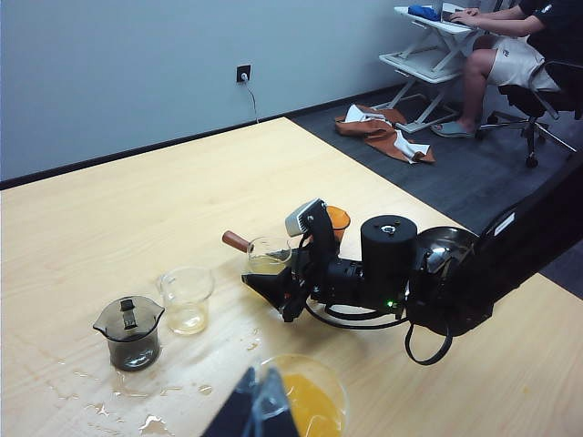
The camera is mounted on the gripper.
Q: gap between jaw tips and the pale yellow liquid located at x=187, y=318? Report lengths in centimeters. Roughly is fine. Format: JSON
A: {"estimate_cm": 45}
